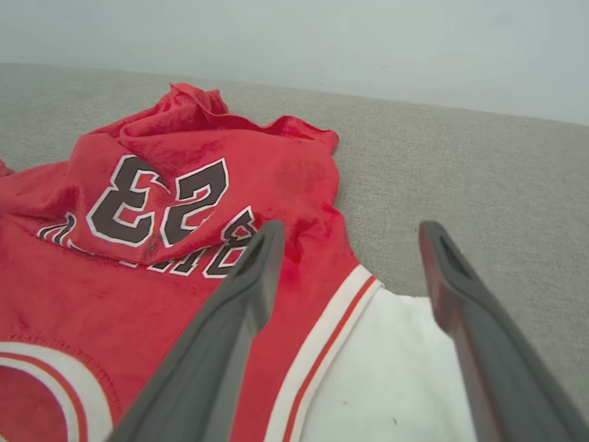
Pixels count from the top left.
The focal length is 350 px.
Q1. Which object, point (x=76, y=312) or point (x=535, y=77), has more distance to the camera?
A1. point (x=535, y=77)

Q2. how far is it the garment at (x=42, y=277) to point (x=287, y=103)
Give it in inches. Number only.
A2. 11.2

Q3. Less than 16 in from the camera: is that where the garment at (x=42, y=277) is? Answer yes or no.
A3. yes

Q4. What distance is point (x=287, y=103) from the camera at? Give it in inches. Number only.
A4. 16.1

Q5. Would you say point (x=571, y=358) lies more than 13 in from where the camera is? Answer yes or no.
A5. no

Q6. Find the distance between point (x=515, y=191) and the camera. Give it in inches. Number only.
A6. 10.9

